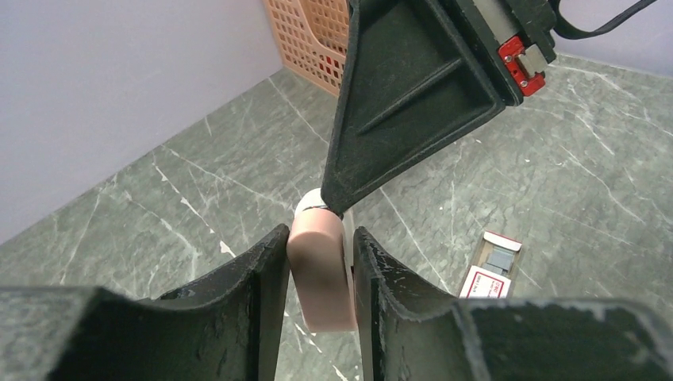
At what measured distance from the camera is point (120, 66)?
1.682 feet

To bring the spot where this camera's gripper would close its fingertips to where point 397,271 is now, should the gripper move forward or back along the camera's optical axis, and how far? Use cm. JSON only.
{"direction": "back", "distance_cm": 5.4}

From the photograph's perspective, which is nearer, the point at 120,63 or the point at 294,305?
the point at 294,305

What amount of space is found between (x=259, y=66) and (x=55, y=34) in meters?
0.315

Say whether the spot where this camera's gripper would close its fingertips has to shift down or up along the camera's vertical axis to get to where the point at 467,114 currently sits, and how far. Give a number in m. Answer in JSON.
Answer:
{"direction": "up", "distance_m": 0.048}

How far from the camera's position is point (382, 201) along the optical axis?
434 millimetres

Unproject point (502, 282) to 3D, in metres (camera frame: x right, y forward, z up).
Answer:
(0.161, 0.329, -0.086)

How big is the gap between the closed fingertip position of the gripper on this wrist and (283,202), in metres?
0.319

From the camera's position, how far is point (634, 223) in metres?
0.355

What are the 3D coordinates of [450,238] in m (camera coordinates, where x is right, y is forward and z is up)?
(0.128, 0.383, -0.051)

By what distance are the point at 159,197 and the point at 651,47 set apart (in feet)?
2.577

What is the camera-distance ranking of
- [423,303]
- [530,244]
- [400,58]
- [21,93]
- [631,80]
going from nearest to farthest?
[423,303]
[400,58]
[530,244]
[21,93]
[631,80]

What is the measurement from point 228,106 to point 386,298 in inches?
24.98

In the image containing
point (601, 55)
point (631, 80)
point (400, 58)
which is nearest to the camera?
point (400, 58)

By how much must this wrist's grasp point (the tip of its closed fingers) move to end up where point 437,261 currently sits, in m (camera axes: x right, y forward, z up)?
(0.116, 0.219, -0.057)

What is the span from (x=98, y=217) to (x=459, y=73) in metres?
0.560

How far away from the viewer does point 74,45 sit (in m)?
0.465

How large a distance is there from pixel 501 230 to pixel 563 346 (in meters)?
0.384

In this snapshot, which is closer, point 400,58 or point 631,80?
point 400,58

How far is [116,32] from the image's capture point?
489mm

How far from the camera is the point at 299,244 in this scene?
0.127m

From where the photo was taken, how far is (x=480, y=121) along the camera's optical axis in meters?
0.130

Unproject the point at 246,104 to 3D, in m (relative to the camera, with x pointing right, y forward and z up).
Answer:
(-0.166, 0.639, 0.165)

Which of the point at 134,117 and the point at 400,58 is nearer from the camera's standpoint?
the point at 400,58

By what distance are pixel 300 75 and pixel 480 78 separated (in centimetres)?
58.9

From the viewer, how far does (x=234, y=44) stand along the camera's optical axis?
0.618m

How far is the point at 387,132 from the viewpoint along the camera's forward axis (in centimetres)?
14.2
